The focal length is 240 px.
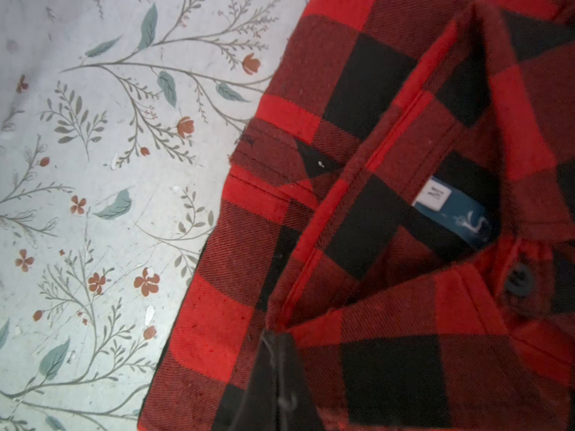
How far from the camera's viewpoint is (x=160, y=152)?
0.15 meters

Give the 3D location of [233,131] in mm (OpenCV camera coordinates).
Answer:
(-33, -47, 144)

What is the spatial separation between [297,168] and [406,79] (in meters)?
0.06

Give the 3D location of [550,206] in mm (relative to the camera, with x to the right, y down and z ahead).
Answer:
(98, -3, 95)

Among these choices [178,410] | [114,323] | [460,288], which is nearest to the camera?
[460,288]

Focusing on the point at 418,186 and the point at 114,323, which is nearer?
the point at 418,186

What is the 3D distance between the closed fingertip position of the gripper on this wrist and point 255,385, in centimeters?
2.8

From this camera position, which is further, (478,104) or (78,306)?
(78,306)

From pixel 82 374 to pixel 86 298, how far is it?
0.152 feet

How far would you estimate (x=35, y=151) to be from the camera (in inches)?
6.23

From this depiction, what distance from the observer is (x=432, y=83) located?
107mm

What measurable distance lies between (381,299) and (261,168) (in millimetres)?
78

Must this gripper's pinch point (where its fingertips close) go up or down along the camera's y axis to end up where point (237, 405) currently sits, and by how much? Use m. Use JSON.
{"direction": "down", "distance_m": 0.041}

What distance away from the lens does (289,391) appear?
0.07 metres

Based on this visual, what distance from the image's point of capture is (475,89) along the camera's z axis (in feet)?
0.35

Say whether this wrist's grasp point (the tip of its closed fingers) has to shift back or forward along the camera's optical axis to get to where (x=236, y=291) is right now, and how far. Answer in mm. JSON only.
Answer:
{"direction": "forward", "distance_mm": 28}

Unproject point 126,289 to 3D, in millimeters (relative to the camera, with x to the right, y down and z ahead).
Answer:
(-103, 44, 150)

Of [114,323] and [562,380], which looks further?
[114,323]

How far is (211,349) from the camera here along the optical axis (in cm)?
12.6

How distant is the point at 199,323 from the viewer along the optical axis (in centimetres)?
12.7

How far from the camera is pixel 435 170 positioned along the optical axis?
0.364 ft

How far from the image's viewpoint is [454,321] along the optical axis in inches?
3.81

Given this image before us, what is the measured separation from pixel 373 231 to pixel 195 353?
0.11 metres

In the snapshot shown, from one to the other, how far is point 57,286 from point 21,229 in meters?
0.05

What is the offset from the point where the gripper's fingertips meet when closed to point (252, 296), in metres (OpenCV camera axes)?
(-0.014, -0.010, 0.028)

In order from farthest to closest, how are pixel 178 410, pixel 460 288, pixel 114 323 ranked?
pixel 114 323
pixel 178 410
pixel 460 288

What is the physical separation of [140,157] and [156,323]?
3.87 inches
